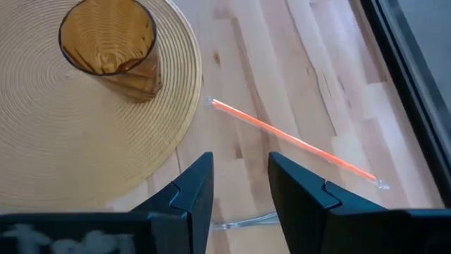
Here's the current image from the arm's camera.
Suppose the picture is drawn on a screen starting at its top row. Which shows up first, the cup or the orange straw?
The cup.
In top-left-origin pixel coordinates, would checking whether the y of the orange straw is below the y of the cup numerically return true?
No.
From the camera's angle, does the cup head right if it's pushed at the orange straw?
Yes.
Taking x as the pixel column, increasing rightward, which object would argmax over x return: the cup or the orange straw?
The orange straw.
